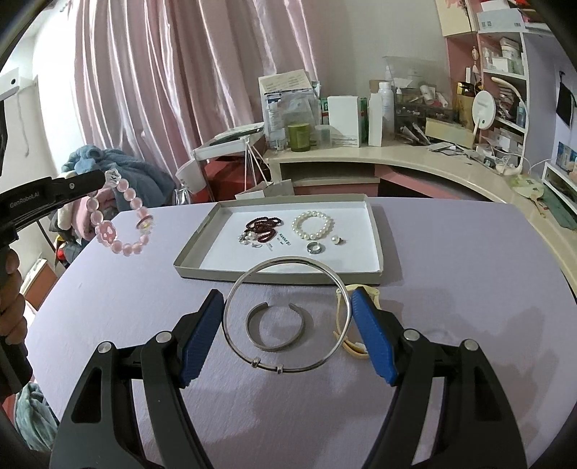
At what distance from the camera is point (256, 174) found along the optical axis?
2.479ft

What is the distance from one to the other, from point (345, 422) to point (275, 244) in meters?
0.271

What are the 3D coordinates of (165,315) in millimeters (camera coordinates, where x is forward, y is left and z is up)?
(266, 173, -114)

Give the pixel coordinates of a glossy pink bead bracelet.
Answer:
[123,220]

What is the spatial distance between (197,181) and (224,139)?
18.4 cm

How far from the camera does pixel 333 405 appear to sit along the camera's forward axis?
0.520 feet

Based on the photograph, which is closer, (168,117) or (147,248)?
(147,248)

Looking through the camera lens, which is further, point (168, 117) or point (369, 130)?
point (168, 117)

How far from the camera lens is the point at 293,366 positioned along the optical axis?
7.81 inches

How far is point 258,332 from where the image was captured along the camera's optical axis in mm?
235

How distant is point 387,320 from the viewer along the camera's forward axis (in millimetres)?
79

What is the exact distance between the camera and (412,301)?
0.231 metres

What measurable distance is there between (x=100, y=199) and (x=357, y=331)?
1.128m

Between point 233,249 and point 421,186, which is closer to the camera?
point 233,249

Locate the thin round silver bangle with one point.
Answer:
(286, 313)

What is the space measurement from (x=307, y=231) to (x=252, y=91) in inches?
34.88

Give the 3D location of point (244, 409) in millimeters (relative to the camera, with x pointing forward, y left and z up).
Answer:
(164, 42, -170)

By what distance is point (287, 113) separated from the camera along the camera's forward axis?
70.9cm

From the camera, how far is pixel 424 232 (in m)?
0.321
